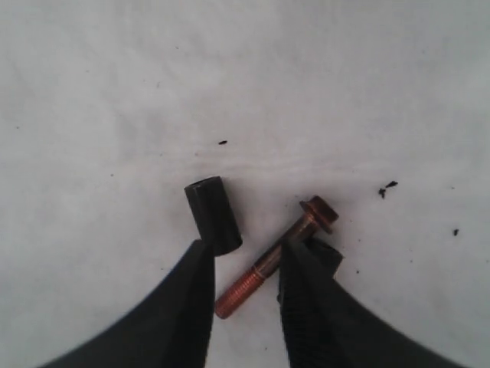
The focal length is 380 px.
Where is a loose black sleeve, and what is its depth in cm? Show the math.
Pixel: (213, 214)
Edge pixels: (201, 180), (227, 253)
Size in pixels = √((227 - 201)² + (253 - 180)²) = 77 px
Real size ≈ 3.3 cm
Distance from the camera = focal length · real size / size in pixels = 380 · 3.3 / 77 = 16.3 cm
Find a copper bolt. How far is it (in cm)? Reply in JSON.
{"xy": [273, 257], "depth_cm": 17.1}
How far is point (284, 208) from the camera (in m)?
0.18
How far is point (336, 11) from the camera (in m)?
0.18
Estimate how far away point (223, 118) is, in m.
0.18
